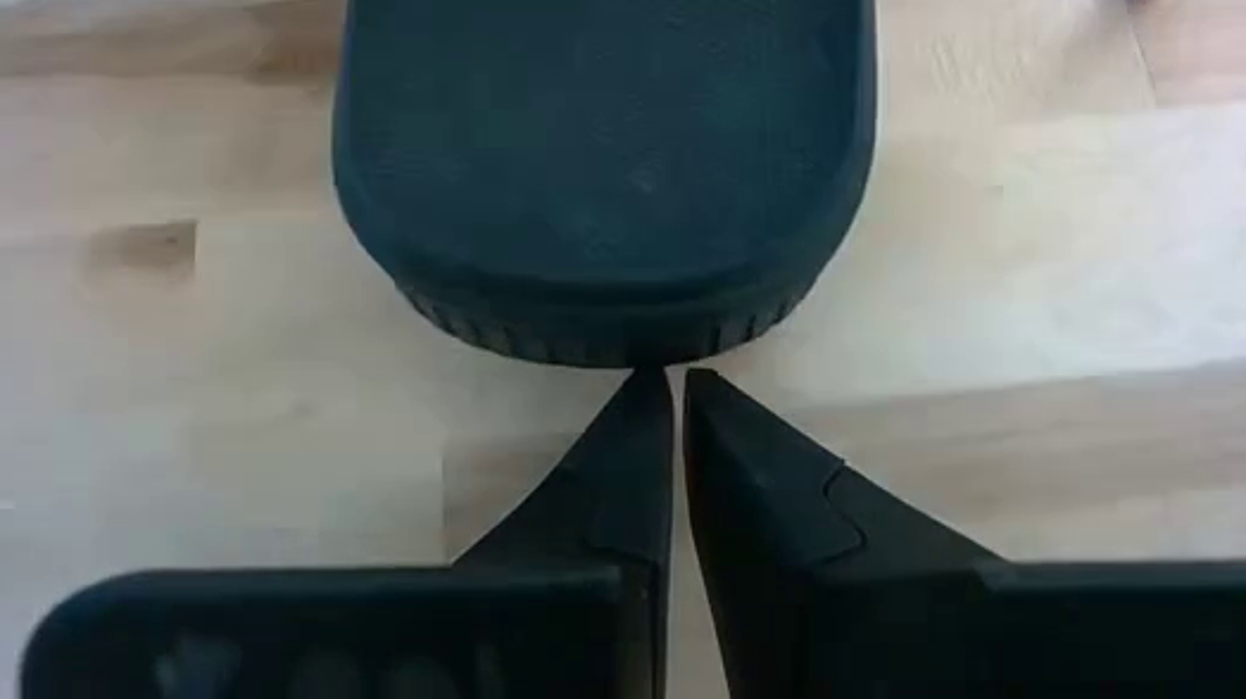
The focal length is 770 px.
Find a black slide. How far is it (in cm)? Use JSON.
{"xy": [605, 129], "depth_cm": 10.4}
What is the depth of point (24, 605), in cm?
12.6
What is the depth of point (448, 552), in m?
0.123
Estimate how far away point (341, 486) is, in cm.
12.7
